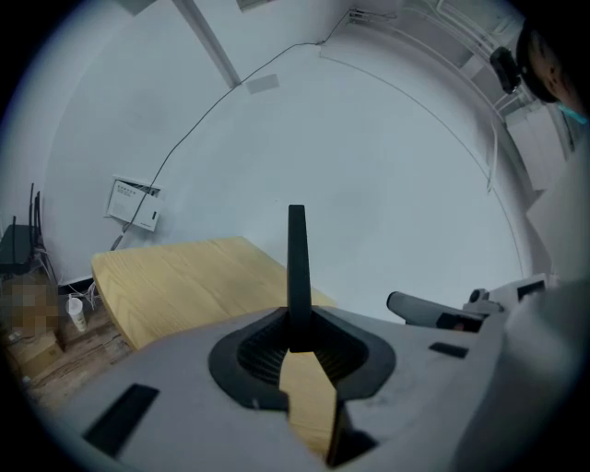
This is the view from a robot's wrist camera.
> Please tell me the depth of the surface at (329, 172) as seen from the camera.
61.9 cm
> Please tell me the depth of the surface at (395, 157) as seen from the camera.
57.5 cm
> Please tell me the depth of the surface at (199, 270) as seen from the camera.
28.8 cm
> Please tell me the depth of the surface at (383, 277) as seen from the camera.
61.9 cm
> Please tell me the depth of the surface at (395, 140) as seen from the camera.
56.7 cm
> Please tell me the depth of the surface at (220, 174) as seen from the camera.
65.8 cm
